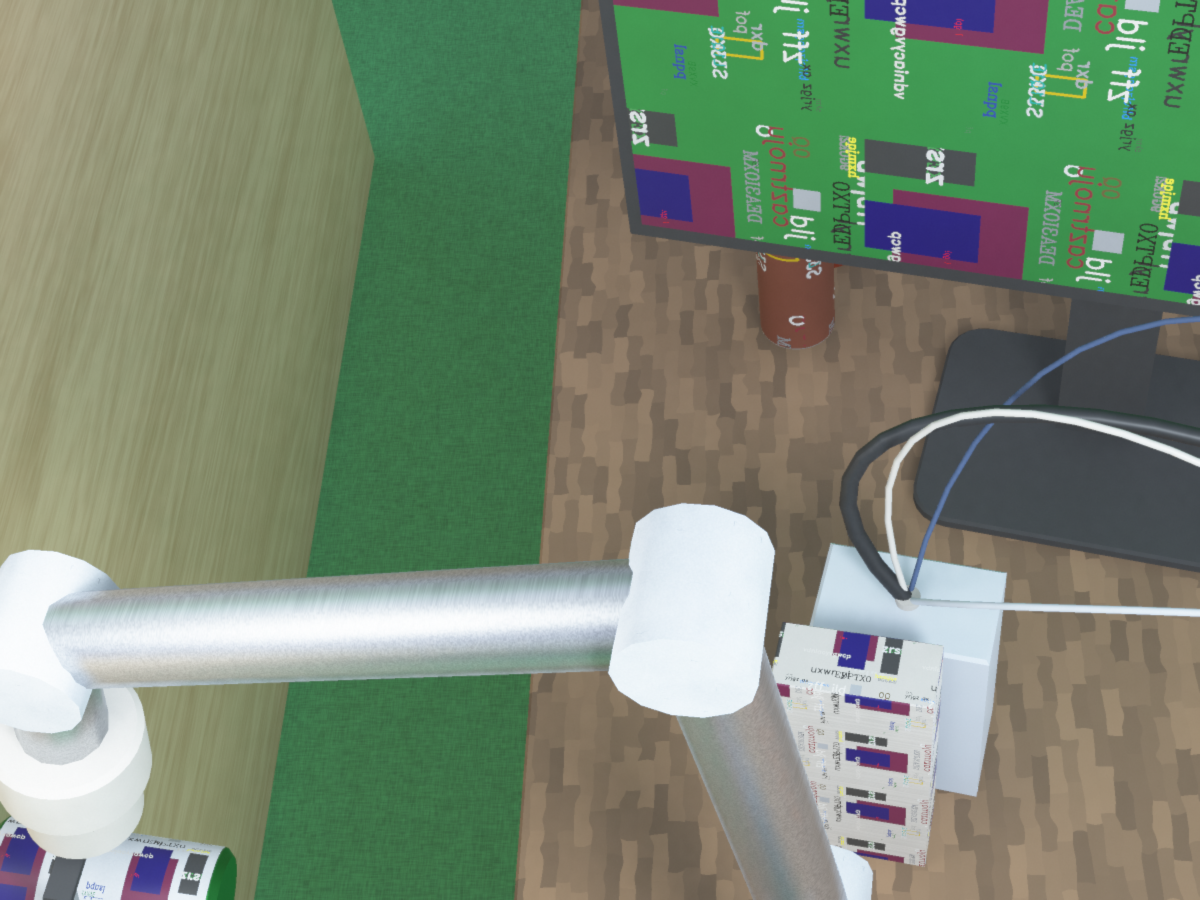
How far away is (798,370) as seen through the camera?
135.7 cm

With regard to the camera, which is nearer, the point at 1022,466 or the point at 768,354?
the point at 1022,466

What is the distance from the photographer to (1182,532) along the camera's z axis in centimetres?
122.8

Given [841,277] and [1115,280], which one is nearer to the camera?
[1115,280]

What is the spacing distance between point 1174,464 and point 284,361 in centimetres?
101.3

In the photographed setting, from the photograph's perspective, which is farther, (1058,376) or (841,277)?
(841,277)

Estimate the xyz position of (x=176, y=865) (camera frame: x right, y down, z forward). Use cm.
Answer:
(-21.6, 21.2, 98.2)

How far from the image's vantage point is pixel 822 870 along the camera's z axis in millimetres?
827

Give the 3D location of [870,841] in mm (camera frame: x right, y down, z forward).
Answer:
(156, 226, 1109)

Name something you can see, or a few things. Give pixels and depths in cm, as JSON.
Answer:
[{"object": "box", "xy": [865, 734], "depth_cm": 101.1}]

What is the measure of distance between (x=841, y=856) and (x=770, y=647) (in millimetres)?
337

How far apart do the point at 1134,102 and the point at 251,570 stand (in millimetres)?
1062

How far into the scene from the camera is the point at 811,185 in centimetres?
116.3

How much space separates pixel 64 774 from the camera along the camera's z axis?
2.786 ft

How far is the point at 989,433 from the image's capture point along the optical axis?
1292 millimetres

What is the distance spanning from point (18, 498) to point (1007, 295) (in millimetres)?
707

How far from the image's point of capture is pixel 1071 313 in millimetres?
1198

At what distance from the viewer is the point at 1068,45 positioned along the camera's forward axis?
1.023m
